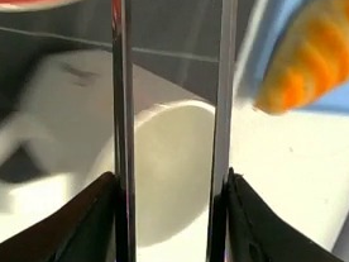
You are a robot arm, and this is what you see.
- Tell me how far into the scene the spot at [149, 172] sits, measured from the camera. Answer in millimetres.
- Close to 249 mm.
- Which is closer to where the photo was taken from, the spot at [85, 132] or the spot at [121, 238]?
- Closer: the spot at [121, 238]
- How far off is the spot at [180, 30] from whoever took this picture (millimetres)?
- 345 mm from the camera.
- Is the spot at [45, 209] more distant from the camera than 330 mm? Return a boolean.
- false
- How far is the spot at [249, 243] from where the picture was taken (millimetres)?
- Approximately 94 mm.
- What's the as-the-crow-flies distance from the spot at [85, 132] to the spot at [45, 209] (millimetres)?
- roughly 38 mm
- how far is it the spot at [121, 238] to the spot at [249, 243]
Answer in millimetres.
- Around 52 mm, point to point.
